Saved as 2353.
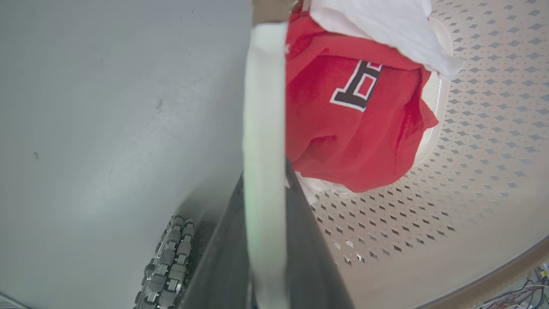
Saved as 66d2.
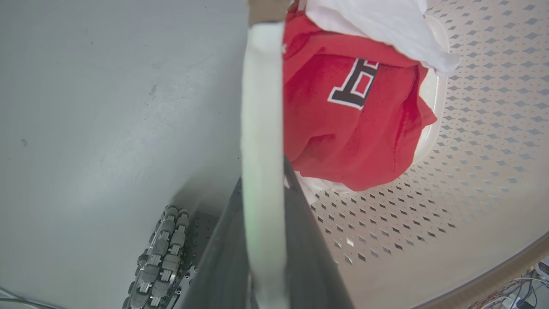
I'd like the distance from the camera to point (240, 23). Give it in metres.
The camera is 0.362 m from point (240, 23).
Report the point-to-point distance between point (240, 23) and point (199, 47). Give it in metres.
I get 0.083 m.
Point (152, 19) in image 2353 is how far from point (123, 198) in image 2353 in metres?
Around 0.344 m, point to point.
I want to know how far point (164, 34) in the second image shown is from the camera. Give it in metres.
The camera is 0.348 m from point (164, 34) in the second image shown.
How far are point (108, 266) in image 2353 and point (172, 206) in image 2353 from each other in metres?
Looks like 0.206 m.
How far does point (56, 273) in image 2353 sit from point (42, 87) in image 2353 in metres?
They're about 0.400 m apart.
